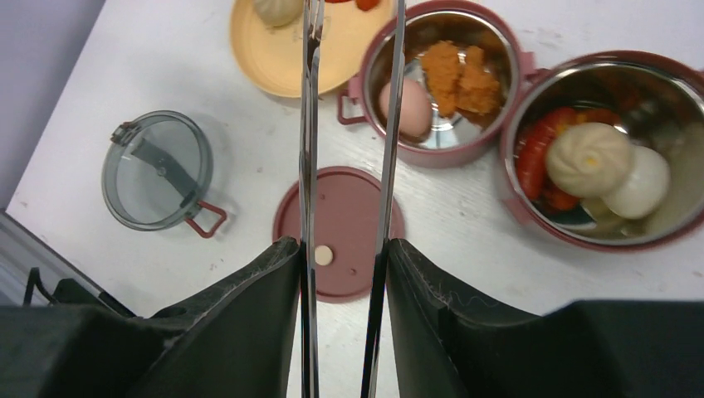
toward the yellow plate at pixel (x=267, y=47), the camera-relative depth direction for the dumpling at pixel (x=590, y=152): farther
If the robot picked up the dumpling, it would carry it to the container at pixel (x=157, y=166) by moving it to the left in the frame.
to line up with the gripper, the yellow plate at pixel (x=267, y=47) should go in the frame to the right.
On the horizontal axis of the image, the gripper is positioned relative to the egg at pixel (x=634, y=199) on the left.
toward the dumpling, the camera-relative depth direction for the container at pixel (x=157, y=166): closer
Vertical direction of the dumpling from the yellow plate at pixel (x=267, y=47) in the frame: down
